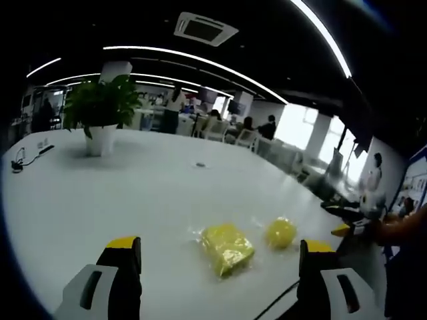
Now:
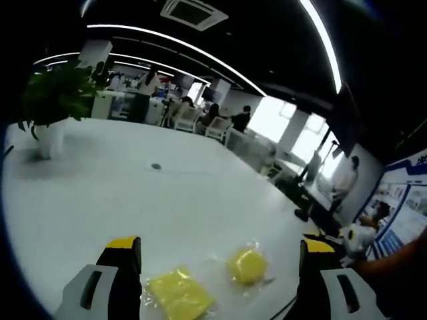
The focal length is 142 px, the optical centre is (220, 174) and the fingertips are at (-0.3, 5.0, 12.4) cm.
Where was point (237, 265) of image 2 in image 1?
[275, 230]
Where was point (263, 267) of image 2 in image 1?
[294, 233]
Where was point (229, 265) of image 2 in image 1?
[268, 230]
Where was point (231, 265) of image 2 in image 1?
[270, 231]
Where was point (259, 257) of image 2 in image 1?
[290, 225]
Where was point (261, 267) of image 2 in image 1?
[293, 232]
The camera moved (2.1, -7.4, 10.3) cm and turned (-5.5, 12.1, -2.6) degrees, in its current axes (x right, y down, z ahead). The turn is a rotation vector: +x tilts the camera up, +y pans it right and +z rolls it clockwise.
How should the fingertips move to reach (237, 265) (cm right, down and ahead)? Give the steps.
Same point in image 1: (275, 230)
Lens distortion: too large to triangulate
Depth by eye: about 23.5 cm
Right of the camera: about 3.3 cm
Down from the camera: about 17.9 cm
From the fingertips = (right, down, depth) - fingertips = (3.3, 17.9, 23.5) - (-0.3, 5.0, 12.4) = (3.6, 12.9, 11.1) cm
Would the fingertips close on that exact spot? no
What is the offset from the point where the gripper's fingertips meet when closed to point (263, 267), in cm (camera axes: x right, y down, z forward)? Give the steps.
Same point in image 1: (294, 233)
Lens distortion: too large to triangulate
Depth by eye: about 24.7 cm
Right of the camera: about 9.3 cm
Down from the camera: about 20.1 cm
From the fingertips = (right, down, depth) - fingertips = (9.3, 20.1, 24.7) - (-0.3, 5.0, 12.4) = (9.6, 15.1, 12.3) cm
Would the fingertips close on that exact spot? no
